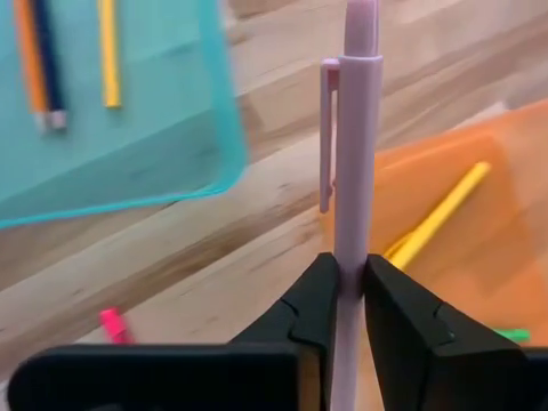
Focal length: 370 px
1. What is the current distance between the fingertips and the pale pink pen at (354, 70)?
Close to 57 millimeters.
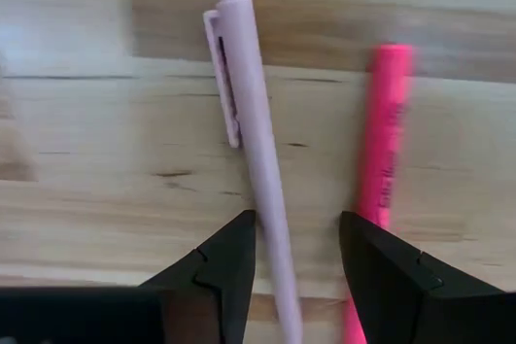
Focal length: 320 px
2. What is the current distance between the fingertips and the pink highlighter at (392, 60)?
Close to 59 millimeters.
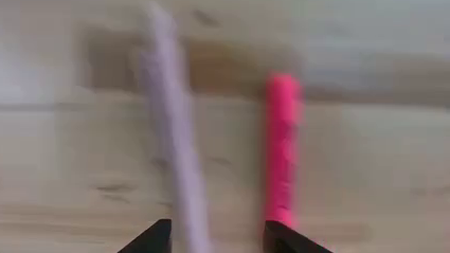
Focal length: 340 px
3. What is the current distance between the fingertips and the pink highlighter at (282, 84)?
Close to 55 millimeters.
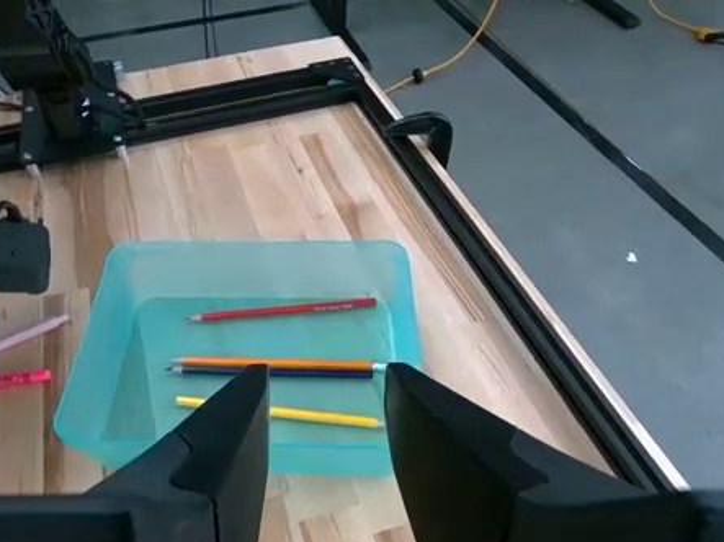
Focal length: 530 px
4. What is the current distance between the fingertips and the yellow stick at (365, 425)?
Close to 324 millimeters.
